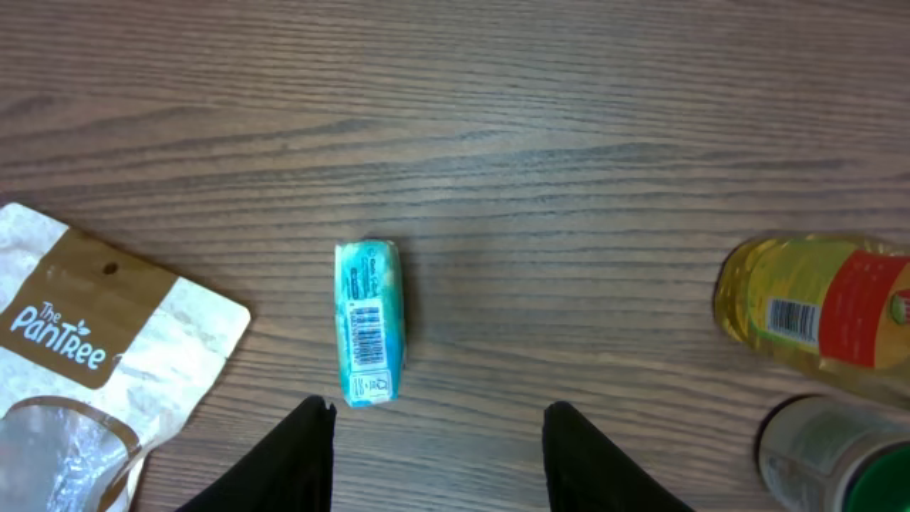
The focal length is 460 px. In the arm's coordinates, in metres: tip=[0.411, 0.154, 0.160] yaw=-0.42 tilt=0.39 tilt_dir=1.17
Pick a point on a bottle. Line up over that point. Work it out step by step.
Bottle: at (814, 289)
Spot straight below the gripper: (455, 303)
Offset right in the image ≈ 0.148 m
Offset up in the image ≈ 0.017 m
Image right, in the arm's axes = (cos(yaw), sin(yaw)) = (cos(-0.42), sin(-0.42)) = (0.913, -0.408)
Image up, in the arm's axes = (-sin(yaw), cos(yaw)) = (0.408, 0.913)
Move = offset right × image right + offset up × image up = 0.148 × (0.913, -0.408) + 0.017 × (0.408, 0.913) = (0.142, -0.045) m
New position = tip + move = (0.411, 0.154) + (0.142, -0.045) = (0.553, 0.109) m
Distance to move = √(0.142² + (-0.045)²) = 0.149 m
Lined up already (within 0.02 m)? 0.149 ≥ 0.02, so no
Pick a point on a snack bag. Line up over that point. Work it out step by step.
Snack bag: at (121, 334)
Spot straight below the gripper: (455, 303)
Offset right in the image ≈ -0.172 m
Offset up in the image ≈ -0.013 m
Image right, in the arm's axes = (cos(yaw), sin(yaw)) = (cos(-0.42), sin(-0.42)) = (0.913, -0.408)
Image up, in the arm's axes = (-sin(yaw), cos(yaw)) = (0.408, 0.913)
Move = offset right × image right + offset up × image up = -0.172 × (0.913, -0.408) + (-0.013) × (0.408, 0.913) = (-0.162, 0.058) m
New position = tip + move = (0.411, 0.154) + (-0.162, 0.058) = (0.249, 0.212) m
Distance to move = √((-0.162)² + 0.058²) = 0.172 m
Lined up already (within 0.02 m)? 0.172 ≥ 0.02, so no
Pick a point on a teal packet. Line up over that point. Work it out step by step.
Teal packet: at (367, 265)
Spot straight below the gripper: (455, 303)
Offset right in the image ≈ -0.040 m
Offset up in the image ≈ 0.025 m
Image right, in the arm's axes = (cos(yaw), sin(yaw)) = (cos(-0.42), sin(-0.42)) = (0.913, -0.408)
Image up, in the arm's axes = (-sin(yaw), cos(yaw)) = (0.408, 0.913)
Move = offset right × image right + offset up × image up = -0.040 × (0.913, -0.408) + 0.025 × (0.408, 0.913) = (-0.026, 0.039) m
New position = tip + move = (0.411, 0.154) + (-0.026, 0.039) = (0.385, 0.193) m
Distance to move = √((-0.026)² + 0.039²) = 0.047 m
Lined up already (within 0.02 m)? 0.047 ≥ 0.02, so no
